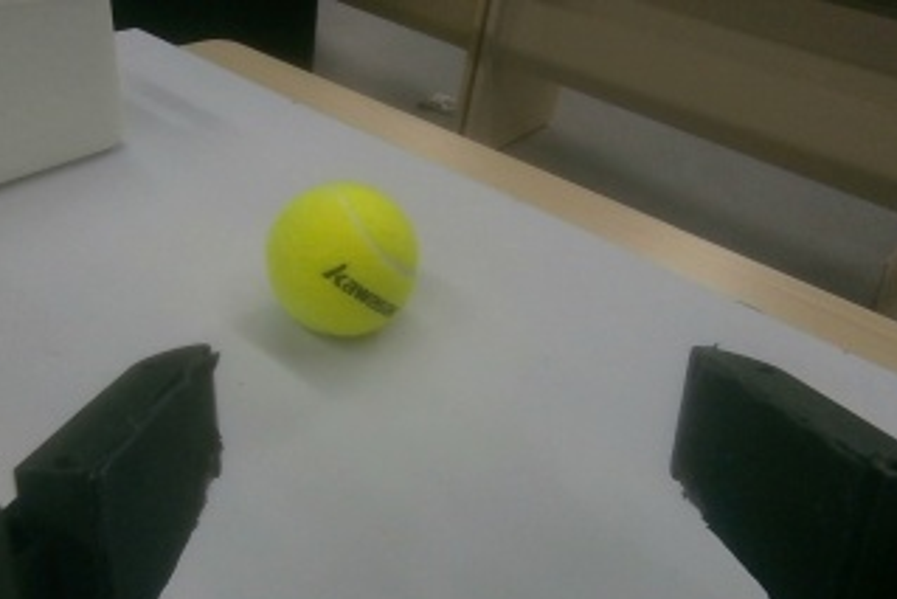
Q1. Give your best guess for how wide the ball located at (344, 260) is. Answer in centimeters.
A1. 6.5

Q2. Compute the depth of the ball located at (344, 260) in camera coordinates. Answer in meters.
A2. 0.247

